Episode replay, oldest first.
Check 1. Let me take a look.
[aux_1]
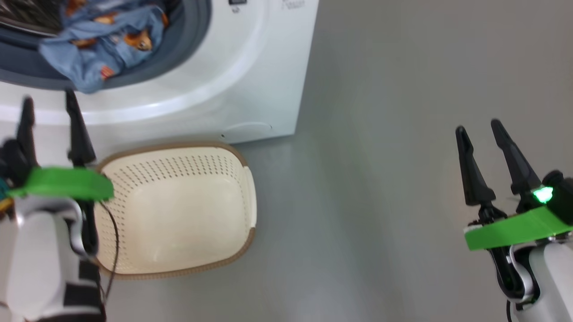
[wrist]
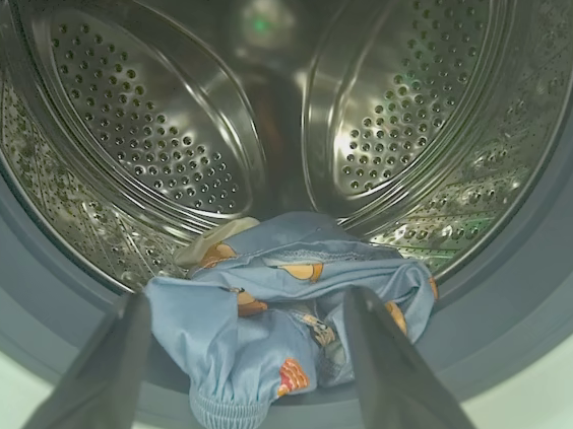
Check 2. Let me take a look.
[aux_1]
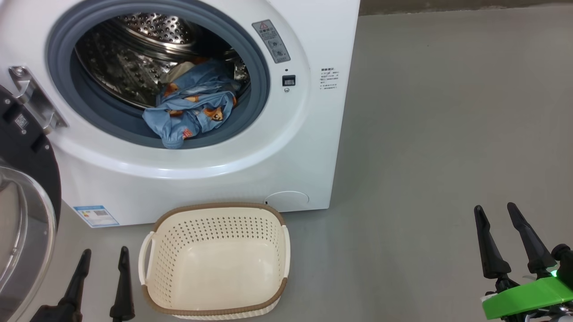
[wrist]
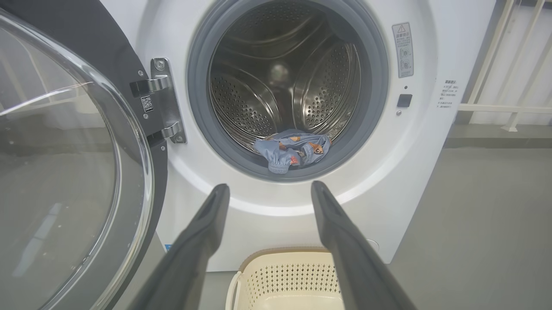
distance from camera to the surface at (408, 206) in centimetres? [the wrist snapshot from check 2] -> 47.1 cm
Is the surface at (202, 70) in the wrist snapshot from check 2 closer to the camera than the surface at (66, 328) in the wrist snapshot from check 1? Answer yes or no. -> no
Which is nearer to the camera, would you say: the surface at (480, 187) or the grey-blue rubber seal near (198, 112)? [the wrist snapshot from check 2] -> the grey-blue rubber seal near (198, 112)
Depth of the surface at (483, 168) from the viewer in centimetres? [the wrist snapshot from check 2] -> 109.8 cm
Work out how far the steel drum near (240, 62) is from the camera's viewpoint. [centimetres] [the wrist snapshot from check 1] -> 52.2 cm
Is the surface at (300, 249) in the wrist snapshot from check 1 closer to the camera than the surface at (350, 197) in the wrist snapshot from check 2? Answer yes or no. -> yes
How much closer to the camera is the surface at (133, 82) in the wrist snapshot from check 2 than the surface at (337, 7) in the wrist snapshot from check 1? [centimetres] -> 22.8 cm
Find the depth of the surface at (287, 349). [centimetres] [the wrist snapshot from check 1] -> 23.9 cm
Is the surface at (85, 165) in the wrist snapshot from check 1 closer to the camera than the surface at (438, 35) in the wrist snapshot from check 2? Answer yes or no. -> no
